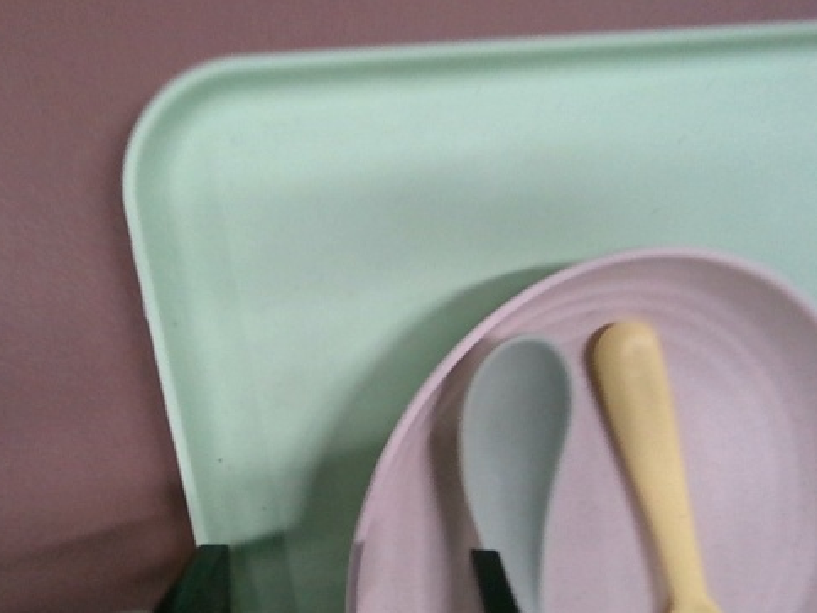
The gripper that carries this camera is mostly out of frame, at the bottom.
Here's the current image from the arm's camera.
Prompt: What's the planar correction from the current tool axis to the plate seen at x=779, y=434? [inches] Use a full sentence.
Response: To center the plate seen at x=779, y=434 on the tool axis, the gripper moves 5.9 in right and 1.1 in up.

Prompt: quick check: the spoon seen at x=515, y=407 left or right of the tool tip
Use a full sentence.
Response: The side of the gripper that the spoon seen at x=515, y=407 is on is the right.

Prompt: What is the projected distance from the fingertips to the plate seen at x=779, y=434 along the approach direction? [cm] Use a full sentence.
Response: The plate seen at x=779, y=434 lies ahead of the gripper tips, along the gripper axis, by 6.9 cm.

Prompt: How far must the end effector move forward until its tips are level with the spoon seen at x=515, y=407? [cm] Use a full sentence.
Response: To be level with the spoon seen at x=515, y=407, the gripper must still advance 2.9 cm.

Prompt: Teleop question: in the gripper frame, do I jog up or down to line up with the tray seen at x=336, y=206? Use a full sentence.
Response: In the gripper frame, pointing straight at the tray seen at x=336, y=206 requires the gripper to move up.

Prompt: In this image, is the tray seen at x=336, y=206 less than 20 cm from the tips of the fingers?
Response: yes

